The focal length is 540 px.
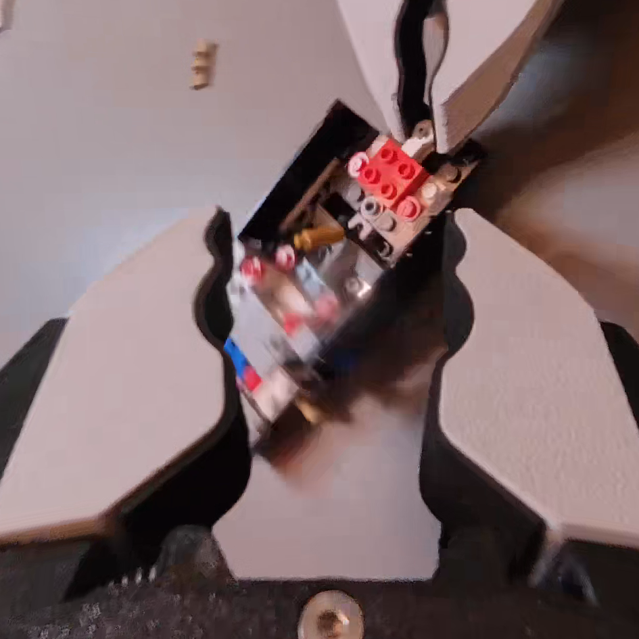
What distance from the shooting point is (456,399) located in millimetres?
78

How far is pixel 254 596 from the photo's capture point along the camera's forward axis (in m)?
0.055

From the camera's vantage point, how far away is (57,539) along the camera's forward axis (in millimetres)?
64

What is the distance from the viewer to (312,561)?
184 millimetres

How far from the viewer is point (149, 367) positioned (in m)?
0.083

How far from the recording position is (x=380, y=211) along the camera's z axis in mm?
165

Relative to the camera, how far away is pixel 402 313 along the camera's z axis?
0.581 ft

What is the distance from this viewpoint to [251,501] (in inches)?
7.81
